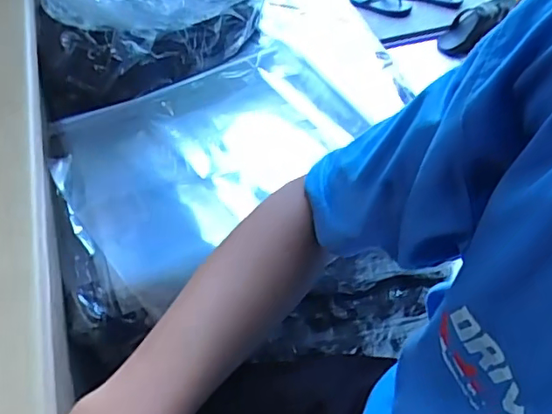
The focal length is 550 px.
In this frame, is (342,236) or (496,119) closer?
(496,119)

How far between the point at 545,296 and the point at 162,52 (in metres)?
0.588

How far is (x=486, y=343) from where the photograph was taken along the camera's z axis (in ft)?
0.903

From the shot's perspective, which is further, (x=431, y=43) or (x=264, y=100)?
(x=431, y=43)

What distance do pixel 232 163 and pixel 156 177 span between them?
9.1cm

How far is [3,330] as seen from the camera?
0.375m

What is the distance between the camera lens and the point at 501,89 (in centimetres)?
26.1

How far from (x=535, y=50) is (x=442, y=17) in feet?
5.976

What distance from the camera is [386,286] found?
2.247 feet

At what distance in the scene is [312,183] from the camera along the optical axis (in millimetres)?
379

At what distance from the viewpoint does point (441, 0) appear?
199.1cm

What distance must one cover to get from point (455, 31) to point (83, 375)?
5.338 feet

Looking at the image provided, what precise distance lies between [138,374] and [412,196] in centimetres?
17.8

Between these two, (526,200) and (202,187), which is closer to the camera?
(526,200)

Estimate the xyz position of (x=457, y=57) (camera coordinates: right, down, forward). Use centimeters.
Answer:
(56.4, -46.6, 172.6)

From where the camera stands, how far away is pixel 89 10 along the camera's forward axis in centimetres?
64.6

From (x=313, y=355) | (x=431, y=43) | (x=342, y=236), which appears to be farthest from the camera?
(x=431, y=43)

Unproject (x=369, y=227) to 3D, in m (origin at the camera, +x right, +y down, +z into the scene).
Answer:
(0.060, 0.013, 0.354)

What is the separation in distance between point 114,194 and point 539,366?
1.660ft

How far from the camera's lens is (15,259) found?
39.8 centimetres

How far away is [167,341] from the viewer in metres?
0.303

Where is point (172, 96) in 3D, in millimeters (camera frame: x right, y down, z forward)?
(-135, -144, 722)

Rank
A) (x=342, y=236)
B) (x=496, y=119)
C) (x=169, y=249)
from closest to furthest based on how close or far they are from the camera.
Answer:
(x=496, y=119) → (x=342, y=236) → (x=169, y=249)
